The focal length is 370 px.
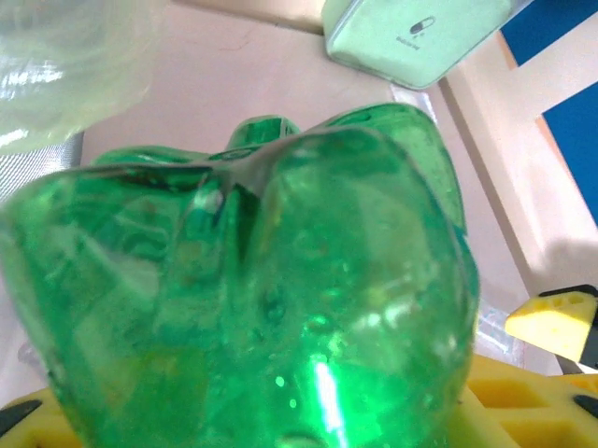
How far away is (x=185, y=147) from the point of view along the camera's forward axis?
0.45 meters

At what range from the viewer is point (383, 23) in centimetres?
58.7

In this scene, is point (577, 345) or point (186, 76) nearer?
point (577, 345)

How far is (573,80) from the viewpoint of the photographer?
0.67 metres

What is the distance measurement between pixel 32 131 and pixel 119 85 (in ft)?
0.15

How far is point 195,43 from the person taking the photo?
0.52 meters

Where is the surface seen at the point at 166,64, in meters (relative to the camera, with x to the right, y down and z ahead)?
(-0.176, -0.210, 0.483)

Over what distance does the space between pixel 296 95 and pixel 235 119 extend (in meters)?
0.13

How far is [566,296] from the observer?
283 millimetres

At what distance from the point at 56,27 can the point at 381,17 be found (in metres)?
0.56

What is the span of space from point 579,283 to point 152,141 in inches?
30.97

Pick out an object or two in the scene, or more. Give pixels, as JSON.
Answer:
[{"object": "crumpled green plastic bottle", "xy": [262, 299]}]

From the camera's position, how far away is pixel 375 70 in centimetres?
68.5

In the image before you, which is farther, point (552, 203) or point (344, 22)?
point (552, 203)

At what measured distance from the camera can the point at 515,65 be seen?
0.76 m

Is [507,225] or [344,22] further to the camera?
[507,225]

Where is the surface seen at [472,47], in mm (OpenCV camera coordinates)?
(306, -313, 644)

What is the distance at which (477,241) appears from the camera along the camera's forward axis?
26.86 inches
